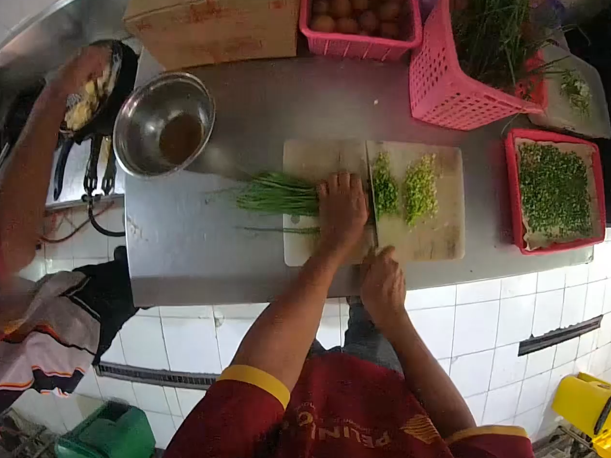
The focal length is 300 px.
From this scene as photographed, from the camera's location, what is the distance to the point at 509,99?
1.058 feet

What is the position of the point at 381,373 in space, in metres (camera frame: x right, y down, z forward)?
(0.111, 0.218, 0.400)

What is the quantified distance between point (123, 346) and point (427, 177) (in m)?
1.649

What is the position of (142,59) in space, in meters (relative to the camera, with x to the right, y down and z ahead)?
(-0.384, -0.385, 0.522)

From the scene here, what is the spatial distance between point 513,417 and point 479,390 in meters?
0.511

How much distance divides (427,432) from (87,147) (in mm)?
1022

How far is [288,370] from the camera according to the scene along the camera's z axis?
323mm

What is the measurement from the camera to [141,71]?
20.42 inches

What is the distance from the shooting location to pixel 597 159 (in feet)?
1.606

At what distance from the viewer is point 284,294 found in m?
0.374

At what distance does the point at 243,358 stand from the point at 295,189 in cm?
30.9

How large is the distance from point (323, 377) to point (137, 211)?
457 millimetres

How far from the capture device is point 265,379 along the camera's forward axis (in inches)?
11.21

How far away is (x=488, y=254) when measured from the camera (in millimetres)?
547

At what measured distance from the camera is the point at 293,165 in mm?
531

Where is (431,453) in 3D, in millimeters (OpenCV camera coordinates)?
(121, 231, 219)

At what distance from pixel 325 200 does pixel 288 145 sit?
0.134 meters

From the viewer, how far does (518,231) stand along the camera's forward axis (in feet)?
1.671
